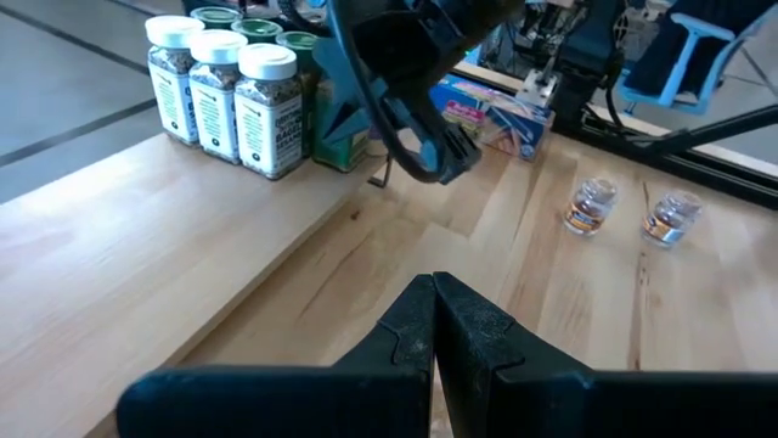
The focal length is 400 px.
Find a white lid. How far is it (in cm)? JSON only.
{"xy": [265, 60], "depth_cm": 29.5}
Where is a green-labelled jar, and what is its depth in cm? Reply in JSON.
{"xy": [258, 29], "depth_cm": 33.9}
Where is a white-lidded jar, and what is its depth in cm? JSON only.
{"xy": [216, 44], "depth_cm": 30.3}
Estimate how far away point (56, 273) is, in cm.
25.5
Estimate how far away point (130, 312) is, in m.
0.244
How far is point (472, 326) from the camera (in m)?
0.073
